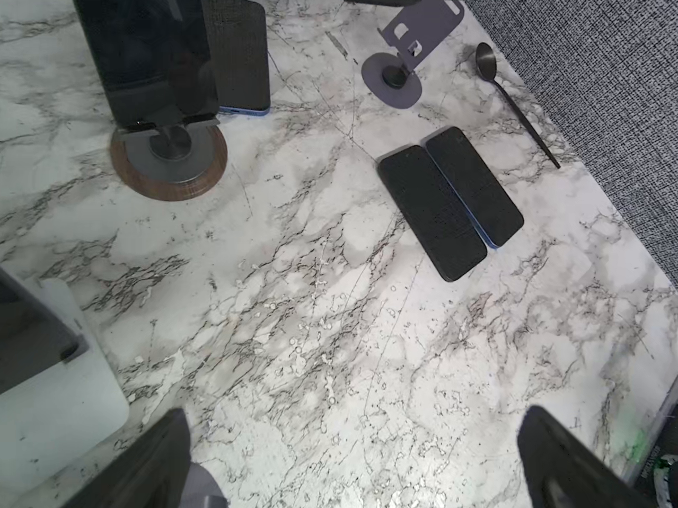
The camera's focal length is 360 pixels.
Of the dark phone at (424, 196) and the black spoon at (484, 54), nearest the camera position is the dark phone.
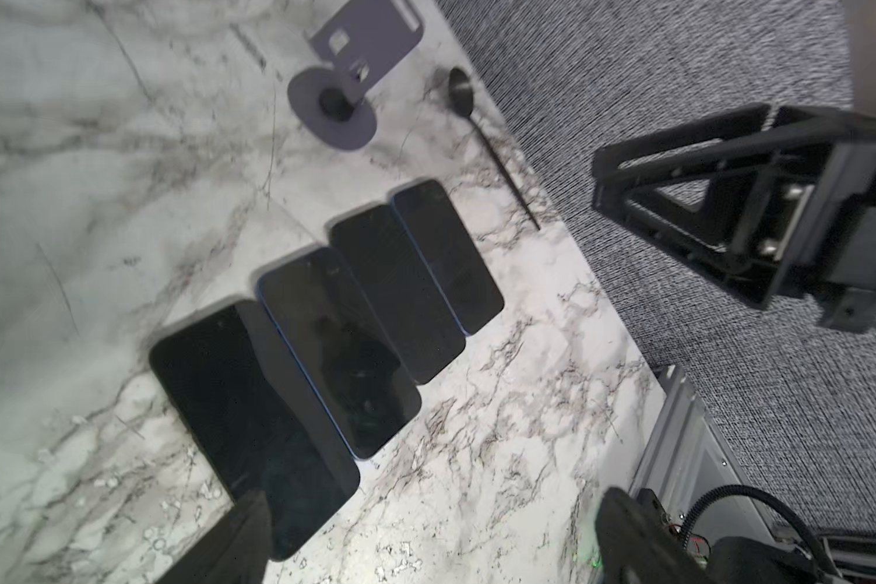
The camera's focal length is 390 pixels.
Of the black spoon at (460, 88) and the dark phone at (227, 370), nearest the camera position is the dark phone.
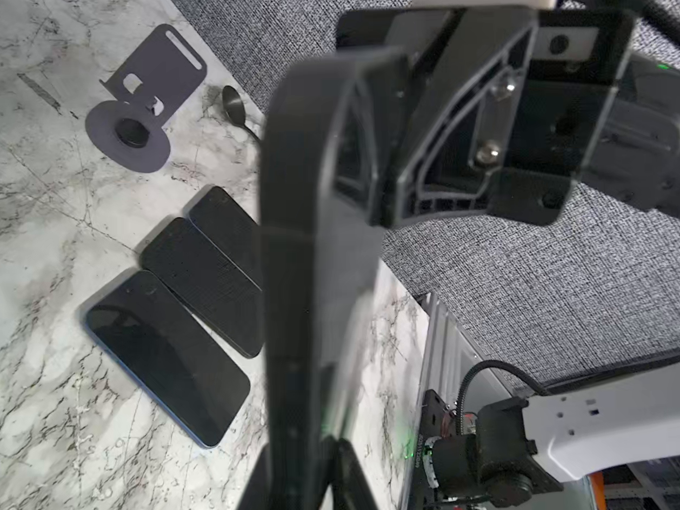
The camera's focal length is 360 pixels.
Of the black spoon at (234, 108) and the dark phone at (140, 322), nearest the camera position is the dark phone.
